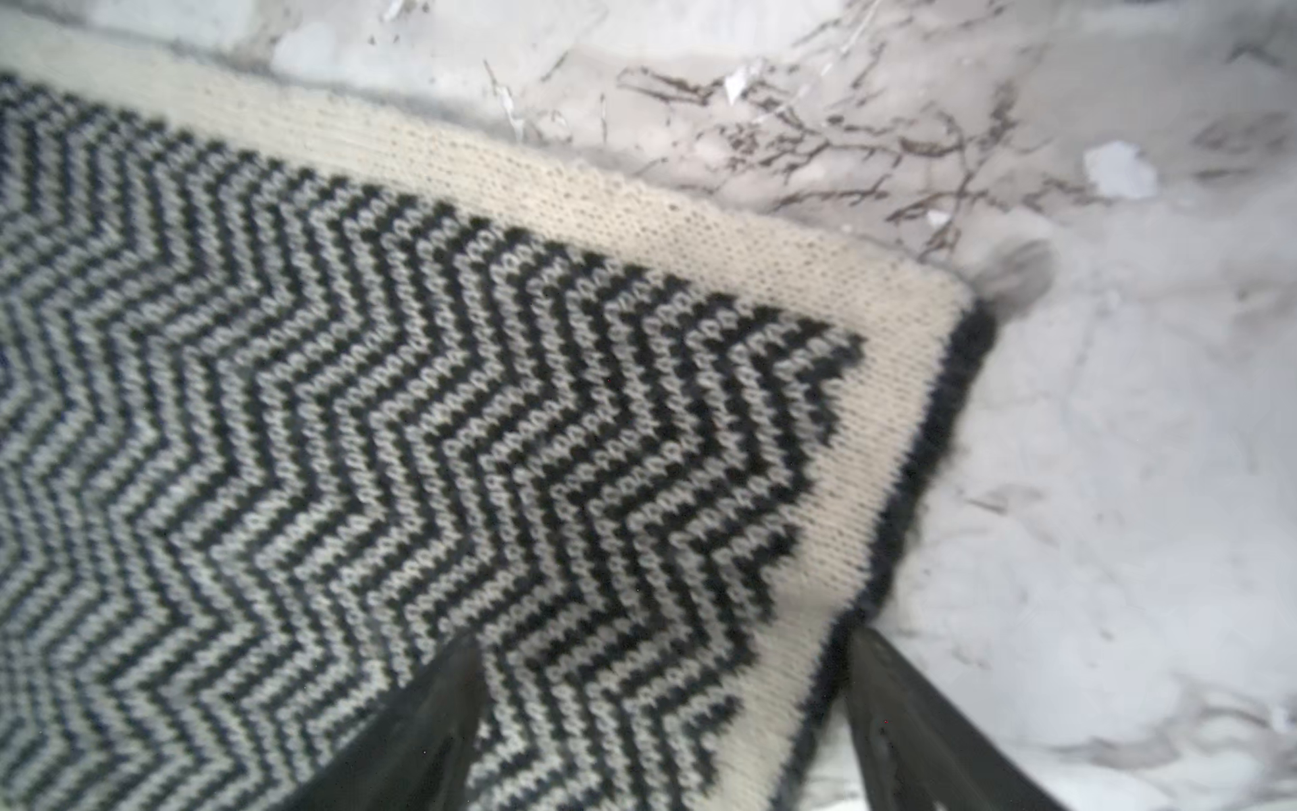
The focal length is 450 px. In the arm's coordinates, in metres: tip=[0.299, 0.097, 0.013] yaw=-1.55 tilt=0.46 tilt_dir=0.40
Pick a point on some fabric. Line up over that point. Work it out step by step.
Fabric: at (416, 384)
Spot straight below the gripper: (659, 644)
Offset right in the picture ≈ -0.059 m
Offset up in the picture ≈ 0.054 m
Picture right, in the arm's axes = (cos(yaw), sin(yaw)) = (cos(-1.55), sin(-1.55)) = (0.021, -1.000)
Picture up, in the arm's axes = (-sin(yaw), cos(yaw)) = (1.000, 0.021)
Move = offset right × picture right + offset up × picture up = -0.059 × (0.021, -1.000) + 0.054 × (1.000, 0.021) = (0.053, 0.060) m
Target = tip + move = (0.299, 0.097) + (0.053, 0.060) = (0.352, 0.157) m
Length of the move = √(0.053² + 0.060²) = 0.080 m
Lined up before the move (within 0.02 m)? 0.080 ≥ 0.02, so no
